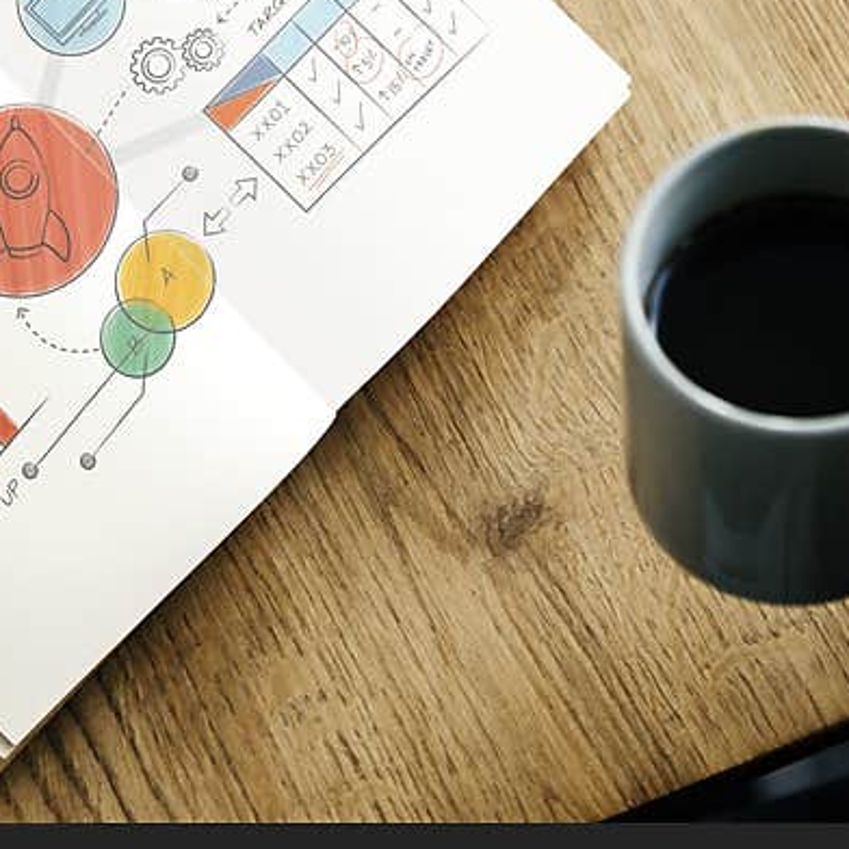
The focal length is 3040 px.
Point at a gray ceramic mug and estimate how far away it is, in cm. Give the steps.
Location: (802, 466)
Edge pixels: (767, 601), (841, 124)
Apparent span = √((841 - 767)² + (601 - 124)²) = 483 px
Physical span ≈ 11.2 cm
Distance = focal length · physical span / apparent span = 3040 · 11.2 / 483 = 70.5 cm
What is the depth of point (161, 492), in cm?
84.0
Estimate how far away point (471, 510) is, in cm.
85.6
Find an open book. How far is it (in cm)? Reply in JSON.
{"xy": [44, 172], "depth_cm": 85.3}
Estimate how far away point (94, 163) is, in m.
0.858
